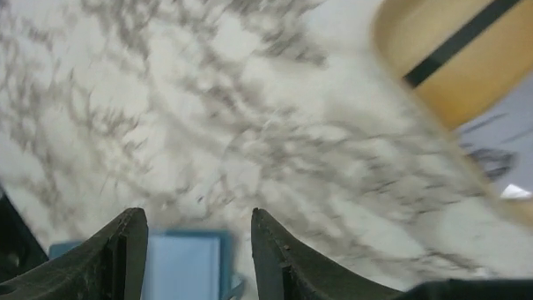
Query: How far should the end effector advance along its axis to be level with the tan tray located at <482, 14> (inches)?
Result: 6.4 in
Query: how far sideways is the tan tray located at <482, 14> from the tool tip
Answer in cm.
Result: right by 18.9 cm
